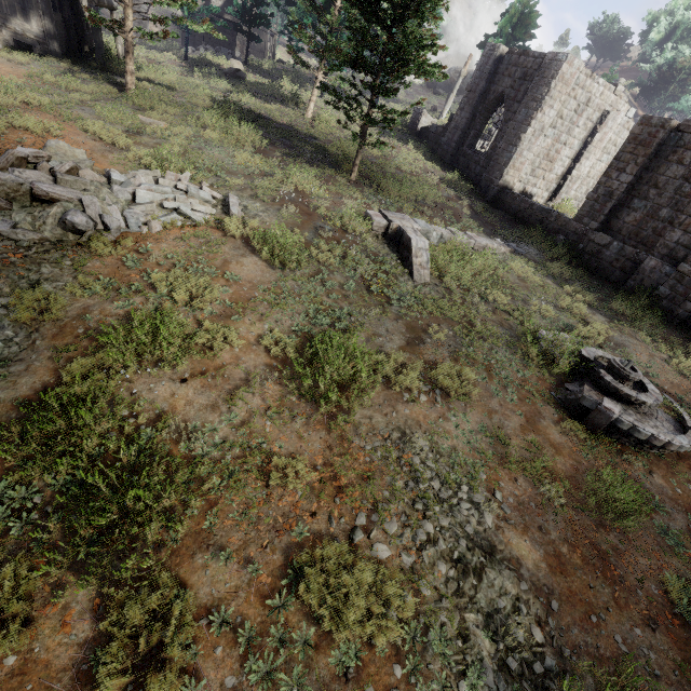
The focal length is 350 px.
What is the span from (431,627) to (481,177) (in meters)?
22.2

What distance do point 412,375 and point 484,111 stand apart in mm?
20402

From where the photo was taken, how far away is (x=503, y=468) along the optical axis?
21.7ft

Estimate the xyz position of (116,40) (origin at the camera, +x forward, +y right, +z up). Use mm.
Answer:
(20609, -13686, 18194)

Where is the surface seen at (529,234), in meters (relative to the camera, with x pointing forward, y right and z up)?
(16.69, 8.89, 5.35)

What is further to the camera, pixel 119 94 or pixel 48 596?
pixel 119 94

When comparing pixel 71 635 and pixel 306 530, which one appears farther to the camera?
pixel 306 530

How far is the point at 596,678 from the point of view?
430 centimetres

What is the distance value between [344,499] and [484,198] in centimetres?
1971

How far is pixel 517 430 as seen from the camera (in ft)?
24.4

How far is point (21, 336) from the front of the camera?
5.95 meters

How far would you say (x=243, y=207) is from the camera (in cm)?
1081

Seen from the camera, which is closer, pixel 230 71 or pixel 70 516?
pixel 70 516

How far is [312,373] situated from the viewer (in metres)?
7.00

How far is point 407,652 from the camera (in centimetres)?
426

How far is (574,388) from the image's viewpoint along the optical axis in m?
8.58

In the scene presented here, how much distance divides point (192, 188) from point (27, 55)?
13722mm

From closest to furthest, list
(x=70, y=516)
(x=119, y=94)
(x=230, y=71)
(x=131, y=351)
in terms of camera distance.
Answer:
(x=70, y=516) → (x=131, y=351) → (x=119, y=94) → (x=230, y=71)

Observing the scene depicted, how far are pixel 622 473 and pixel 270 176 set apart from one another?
45.2 ft

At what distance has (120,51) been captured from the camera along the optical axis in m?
20.9

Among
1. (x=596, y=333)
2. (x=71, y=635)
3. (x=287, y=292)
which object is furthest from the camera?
(x=596, y=333)

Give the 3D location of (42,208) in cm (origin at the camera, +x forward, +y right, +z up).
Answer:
(779, -682, 308)

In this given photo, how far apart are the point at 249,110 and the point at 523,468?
71.4ft
